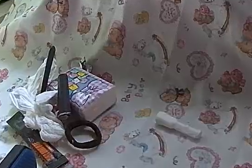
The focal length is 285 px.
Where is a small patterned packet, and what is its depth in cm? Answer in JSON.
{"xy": [89, 93], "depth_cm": 31.1}
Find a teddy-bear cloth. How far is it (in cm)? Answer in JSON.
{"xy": [202, 12], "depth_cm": 32.3}
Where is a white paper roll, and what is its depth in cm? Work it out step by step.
Position in the image: (177, 125)
Edge pixels: (155, 116), (200, 137)
Span in pixels = √((200 − 155)² + (137 − 116)²) = 50 px
Actual span ≈ 5.4 cm
Distance = focal length × actual span / span in pixels = 285 × 5.4 / 50 = 30.8 cm
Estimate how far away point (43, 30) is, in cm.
40.0
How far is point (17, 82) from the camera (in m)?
0.379
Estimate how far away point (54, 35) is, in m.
0.398
